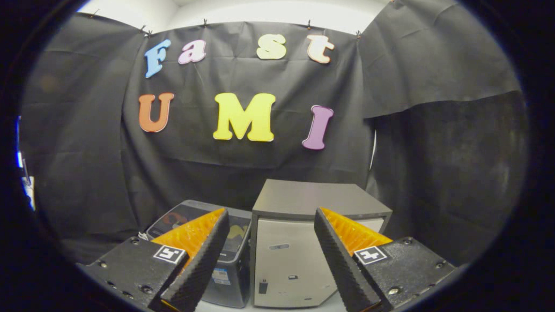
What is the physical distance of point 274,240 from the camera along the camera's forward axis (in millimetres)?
482

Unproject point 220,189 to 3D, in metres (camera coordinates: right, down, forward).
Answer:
(-0.383, 0.261, 1.119)

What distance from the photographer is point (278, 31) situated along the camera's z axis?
3.154 feet

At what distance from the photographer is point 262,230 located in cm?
47.2

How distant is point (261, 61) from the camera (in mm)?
989

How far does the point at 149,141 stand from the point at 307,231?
1264 millimetres

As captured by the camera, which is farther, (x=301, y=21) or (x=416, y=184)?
(x=301, y=21)

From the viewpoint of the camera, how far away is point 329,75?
1.016 metres

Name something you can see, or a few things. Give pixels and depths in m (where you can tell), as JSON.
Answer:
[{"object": "grey box-like cabinet", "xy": [287, 265], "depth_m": 0.517}, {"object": "small dark washing machine", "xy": [232, 270]}]

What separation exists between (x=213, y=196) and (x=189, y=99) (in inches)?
30.54

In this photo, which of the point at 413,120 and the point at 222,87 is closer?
the point at 413,120

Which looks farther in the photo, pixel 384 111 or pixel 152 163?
pixel 152 163

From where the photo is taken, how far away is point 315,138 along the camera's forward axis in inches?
42.26

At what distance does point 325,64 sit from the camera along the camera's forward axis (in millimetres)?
1007

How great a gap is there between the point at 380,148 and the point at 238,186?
0.944 meters

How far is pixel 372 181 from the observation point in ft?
3.340

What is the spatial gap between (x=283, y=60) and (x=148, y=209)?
1.661 m

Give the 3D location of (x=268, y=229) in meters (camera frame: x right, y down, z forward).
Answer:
(-0.026, 0.244, 0.469)
